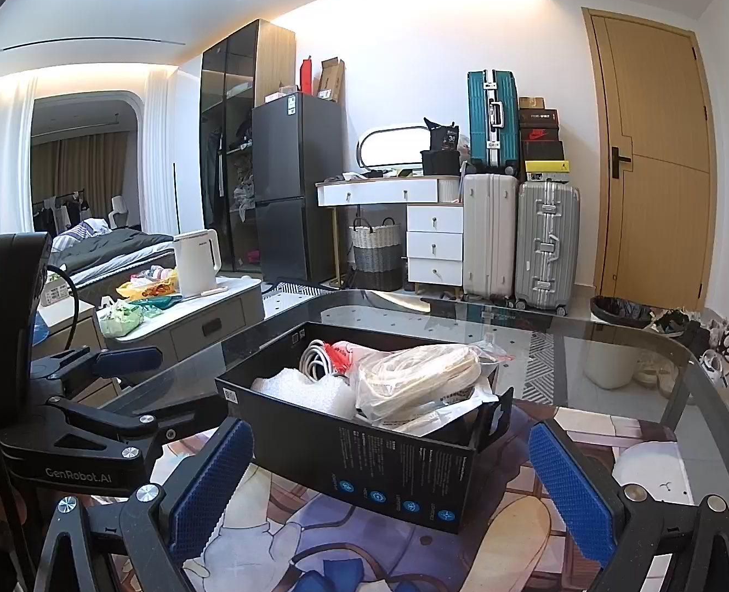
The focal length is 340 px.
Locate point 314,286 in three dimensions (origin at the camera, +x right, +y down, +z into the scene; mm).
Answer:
(-351, -66, 2369)

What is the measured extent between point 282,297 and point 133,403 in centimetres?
193.6

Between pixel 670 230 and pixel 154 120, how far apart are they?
4.573m

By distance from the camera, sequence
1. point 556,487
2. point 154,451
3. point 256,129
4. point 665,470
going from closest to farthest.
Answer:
point 556,487 → point 154,451 → point 665,470 → point 256,129

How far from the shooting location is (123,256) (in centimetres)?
157.8

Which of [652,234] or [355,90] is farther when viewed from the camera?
[355,90]

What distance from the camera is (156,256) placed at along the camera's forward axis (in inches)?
65.21

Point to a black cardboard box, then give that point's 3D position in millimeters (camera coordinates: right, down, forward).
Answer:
[392, 470], at (14, 91, 160)

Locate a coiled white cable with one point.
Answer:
(315,357)

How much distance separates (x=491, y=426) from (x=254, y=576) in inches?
6.49

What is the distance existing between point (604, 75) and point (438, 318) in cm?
229.1

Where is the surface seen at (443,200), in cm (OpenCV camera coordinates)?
(44.7, -55.9, 185.6)

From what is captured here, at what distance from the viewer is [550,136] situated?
155.4 centimetres

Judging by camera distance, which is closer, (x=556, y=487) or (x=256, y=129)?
(x=556, y=487)

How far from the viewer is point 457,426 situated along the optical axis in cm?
15.7

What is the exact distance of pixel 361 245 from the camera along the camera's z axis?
217.3cm

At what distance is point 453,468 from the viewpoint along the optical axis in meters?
0.144

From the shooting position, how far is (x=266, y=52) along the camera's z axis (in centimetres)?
218.2

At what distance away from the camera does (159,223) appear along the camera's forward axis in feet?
9.845

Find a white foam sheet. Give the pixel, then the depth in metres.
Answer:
(299,390), 0.207 metres
